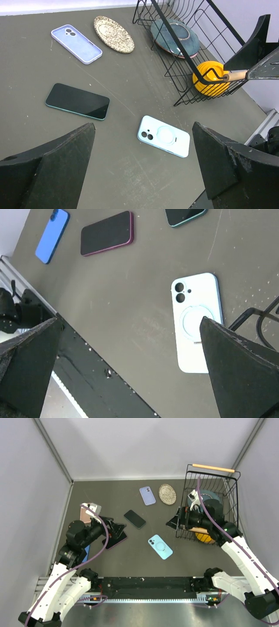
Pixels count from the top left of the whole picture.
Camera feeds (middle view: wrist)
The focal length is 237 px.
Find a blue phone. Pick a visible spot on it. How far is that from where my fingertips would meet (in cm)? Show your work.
Where the fingertips would meet: pixel (130, 322), depth ≈ 14.9 cm
Blue phone: pixel (52, 235), depth ≈ 62.1 cm
Forward = object depth − fingertip depth = 62.1 − 14.9 = 47.2 cm
Right of the fingertips ≈ -21.8 cm
Down from the fingertips ≈ -16.8 cm
Distance = √(forward² + right² + down²) = √(47.2² + (-21.8)² + (-16.8)²) = 54.6 cm
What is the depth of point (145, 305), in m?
0.44
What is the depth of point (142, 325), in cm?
43.4
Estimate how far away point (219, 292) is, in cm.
36.2
